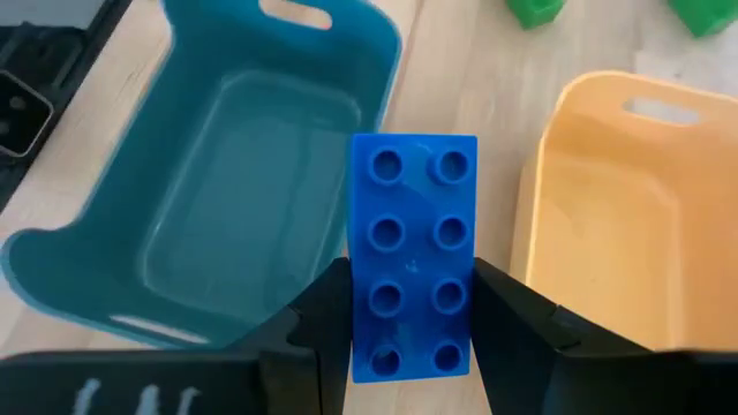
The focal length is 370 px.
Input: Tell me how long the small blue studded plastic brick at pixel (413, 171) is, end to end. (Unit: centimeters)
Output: ~6.1 cm.
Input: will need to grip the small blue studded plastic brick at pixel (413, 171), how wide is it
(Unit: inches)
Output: ~1.2 in.
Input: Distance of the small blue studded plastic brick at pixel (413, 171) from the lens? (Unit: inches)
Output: ~3.6 in.
